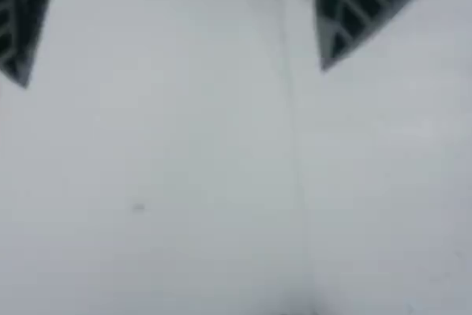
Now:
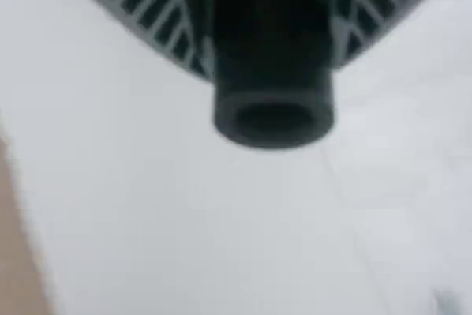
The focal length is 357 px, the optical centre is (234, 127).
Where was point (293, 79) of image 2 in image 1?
moved
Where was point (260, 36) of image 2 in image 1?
moved
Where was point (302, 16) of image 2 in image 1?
moved
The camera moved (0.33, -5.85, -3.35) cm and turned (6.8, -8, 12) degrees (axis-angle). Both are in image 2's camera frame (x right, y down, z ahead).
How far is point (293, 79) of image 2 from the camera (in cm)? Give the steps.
In image 1: it moved, so can't triangulate
Depth by eye ≈ 10.4 cm
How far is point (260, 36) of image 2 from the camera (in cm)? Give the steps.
In image 1: it moved, so can't triangulate
Depth by eye ≈ 10.7 cm
